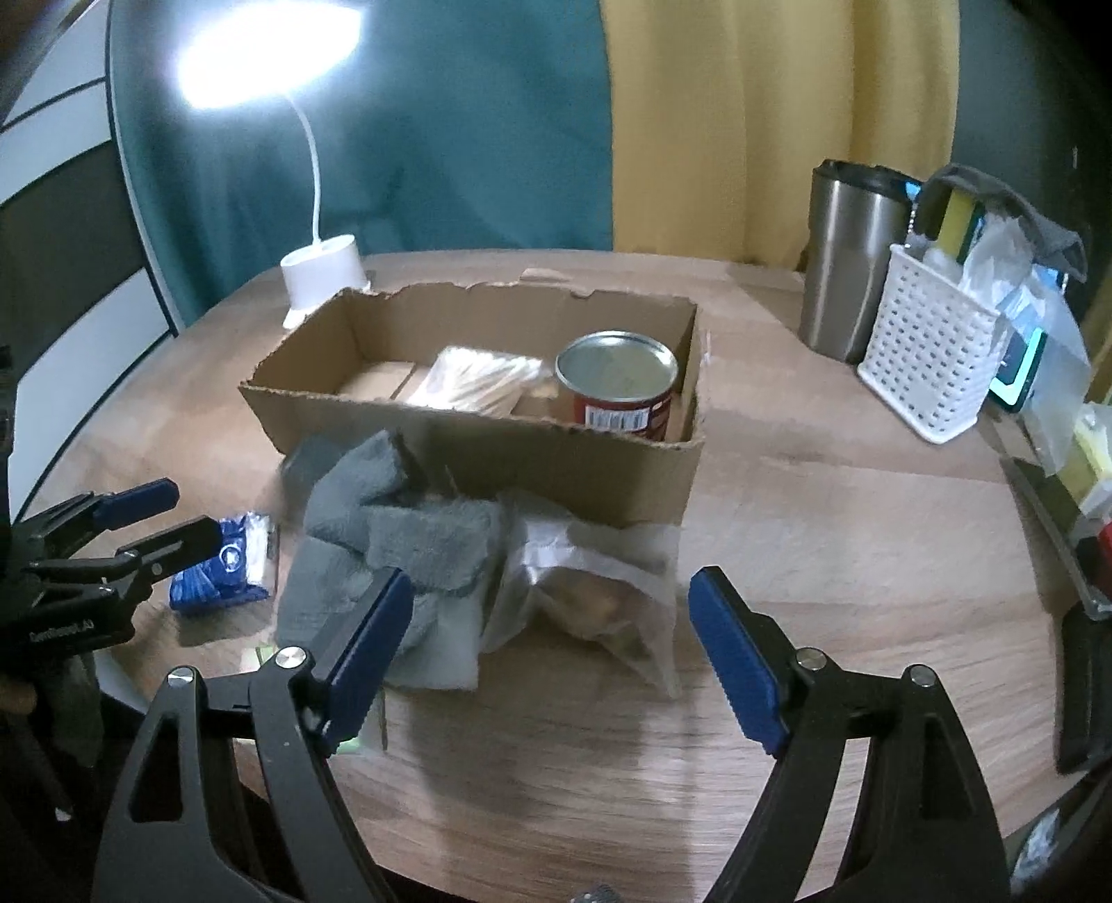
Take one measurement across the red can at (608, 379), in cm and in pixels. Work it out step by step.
True span ~ 5.2 cm
Endpoints: (555, 369), (671, 392)
Span in the image = sqrt((671 - 555)**2 + (392 - 369)**2) = 118 px
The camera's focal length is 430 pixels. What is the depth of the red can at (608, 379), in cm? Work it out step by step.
Distance = focal length * true span / span in the image = 430 * 5.2 / 118 = 18.9 cm
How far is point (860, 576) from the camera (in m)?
0.17
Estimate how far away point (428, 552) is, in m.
0.15
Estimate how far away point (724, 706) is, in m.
0.14
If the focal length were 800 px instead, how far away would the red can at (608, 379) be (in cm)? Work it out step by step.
Distance = focal length * true span / span in the image = 800 * 5.2 / 118 = 35.3 cm
